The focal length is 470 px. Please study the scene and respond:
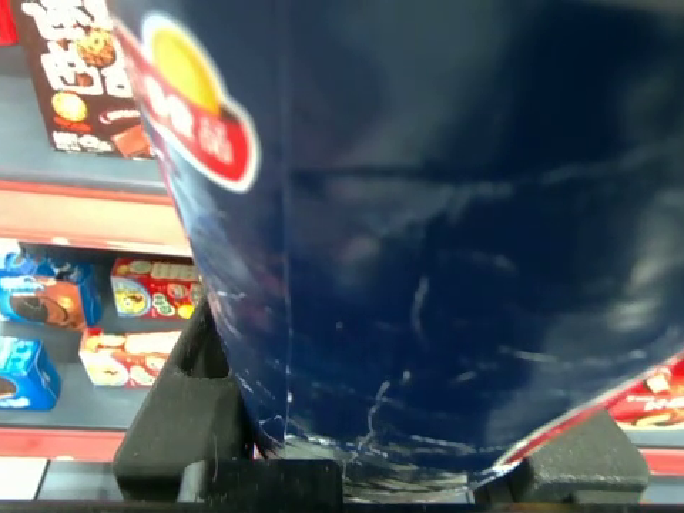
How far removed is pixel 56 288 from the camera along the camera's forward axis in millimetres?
613

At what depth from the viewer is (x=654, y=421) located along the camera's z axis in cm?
72.0

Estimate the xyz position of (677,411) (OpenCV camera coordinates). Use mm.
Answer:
(490, 227, 707)

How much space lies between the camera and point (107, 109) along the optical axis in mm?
300

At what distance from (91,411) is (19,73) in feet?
1.35

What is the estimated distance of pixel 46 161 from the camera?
0.31 metres

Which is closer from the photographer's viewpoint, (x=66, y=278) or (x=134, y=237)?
(x=134, y=237)

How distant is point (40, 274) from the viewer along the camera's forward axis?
1.992 ft

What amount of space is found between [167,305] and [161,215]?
0.41 metres

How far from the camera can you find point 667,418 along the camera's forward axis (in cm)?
71.8

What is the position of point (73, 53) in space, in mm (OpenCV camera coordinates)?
(-164, -124, 274)

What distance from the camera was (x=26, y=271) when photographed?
0.61 meters

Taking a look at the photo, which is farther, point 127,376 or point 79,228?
point 127,376

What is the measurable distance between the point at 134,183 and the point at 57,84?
2.99 inches

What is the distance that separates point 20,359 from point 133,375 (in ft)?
0.43

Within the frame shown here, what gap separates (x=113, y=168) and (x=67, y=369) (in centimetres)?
41.3

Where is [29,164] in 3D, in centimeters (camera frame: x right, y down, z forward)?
(-21.4, -6.3, 30.5)

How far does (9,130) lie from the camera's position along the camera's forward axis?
12.79 inches

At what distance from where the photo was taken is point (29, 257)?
62.4cm
